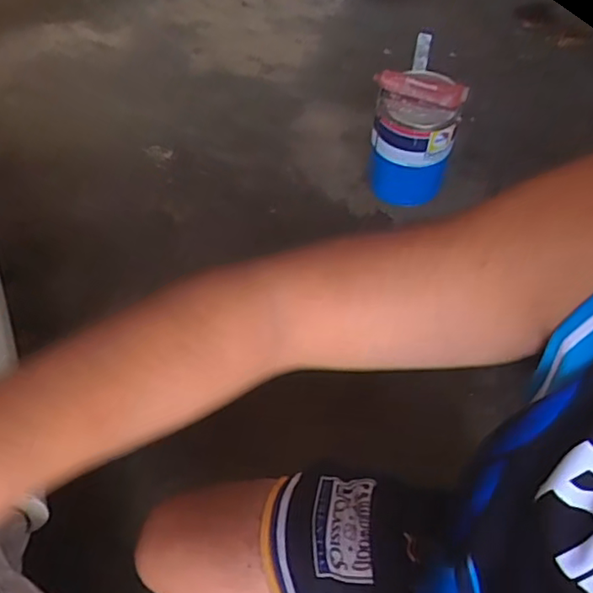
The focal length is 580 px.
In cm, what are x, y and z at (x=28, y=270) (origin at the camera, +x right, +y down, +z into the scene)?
(-53.6, -5.1, 116.6)

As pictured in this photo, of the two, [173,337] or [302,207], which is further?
[302,207]

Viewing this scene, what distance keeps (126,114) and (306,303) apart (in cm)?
128.2

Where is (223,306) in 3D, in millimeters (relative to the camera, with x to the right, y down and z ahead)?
(-40, 5, 323)

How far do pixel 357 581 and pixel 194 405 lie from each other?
320 mm

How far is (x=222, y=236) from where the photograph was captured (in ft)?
4.113

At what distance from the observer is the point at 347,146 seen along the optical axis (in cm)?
121.6

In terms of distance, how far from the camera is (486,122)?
1.295 metres

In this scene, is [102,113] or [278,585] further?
[102,113]

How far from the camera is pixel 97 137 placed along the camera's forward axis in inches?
53.81

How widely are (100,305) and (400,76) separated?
742mm

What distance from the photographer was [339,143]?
3.993 ft

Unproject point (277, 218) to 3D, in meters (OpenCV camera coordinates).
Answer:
(-0.039, -0.162, 1.217)

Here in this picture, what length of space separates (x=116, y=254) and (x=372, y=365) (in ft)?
3.232

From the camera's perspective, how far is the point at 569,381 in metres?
0.252

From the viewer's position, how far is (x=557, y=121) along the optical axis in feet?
3.962

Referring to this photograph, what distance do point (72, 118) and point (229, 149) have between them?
1.345 ft

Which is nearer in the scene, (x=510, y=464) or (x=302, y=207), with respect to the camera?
(x=510, y=464)

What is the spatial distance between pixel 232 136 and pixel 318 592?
0.996 m

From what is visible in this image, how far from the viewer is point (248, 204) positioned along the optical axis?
1242 mm

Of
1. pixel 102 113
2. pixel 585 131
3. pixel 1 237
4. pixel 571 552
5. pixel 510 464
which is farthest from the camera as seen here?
pixel 102 113

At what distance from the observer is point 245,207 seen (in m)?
1.241

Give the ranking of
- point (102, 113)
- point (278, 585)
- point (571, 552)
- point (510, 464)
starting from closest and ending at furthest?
point (571, 552) < point (510, 464) < point (278, 585) < point (102, 113)
